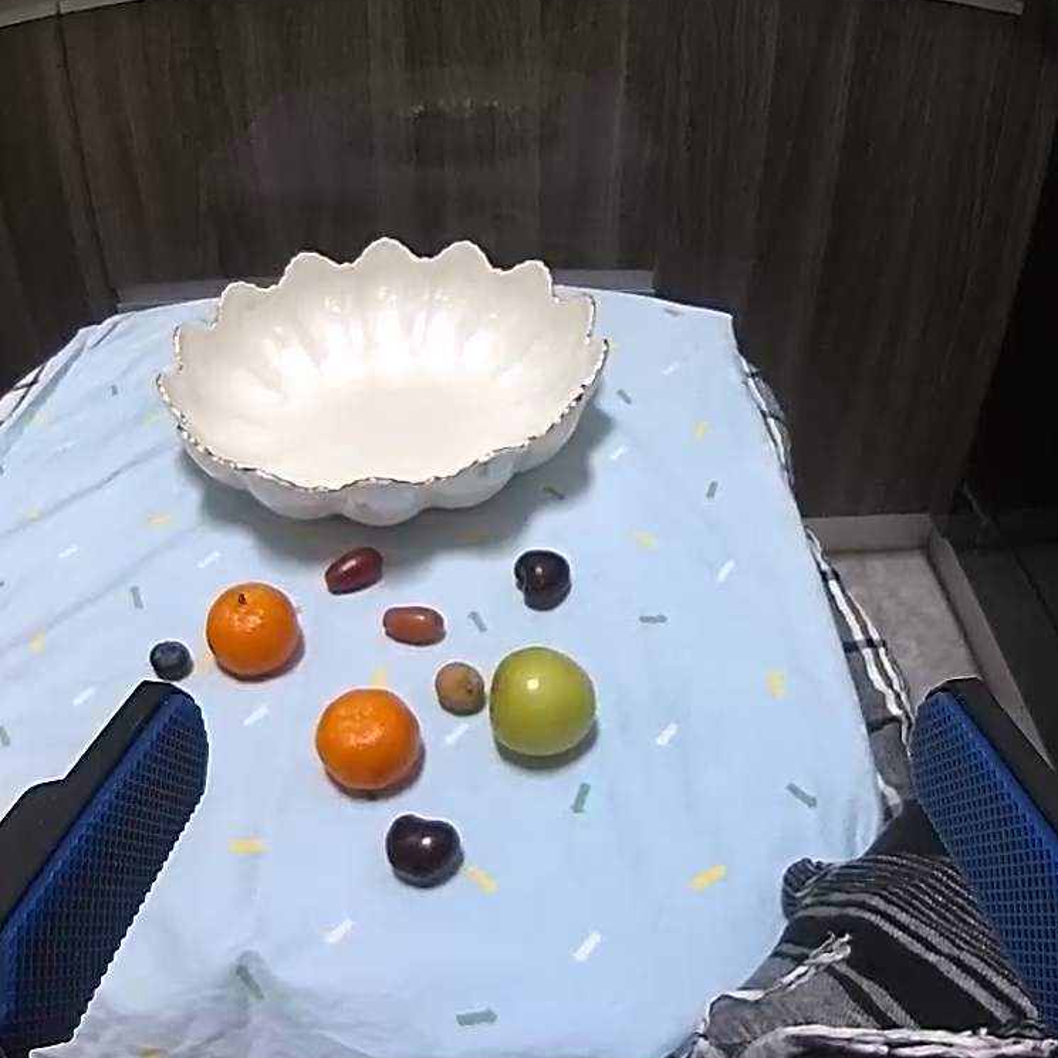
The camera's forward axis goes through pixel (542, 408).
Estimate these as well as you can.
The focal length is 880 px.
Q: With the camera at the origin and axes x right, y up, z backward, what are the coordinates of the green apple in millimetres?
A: (-7, -111, -362)
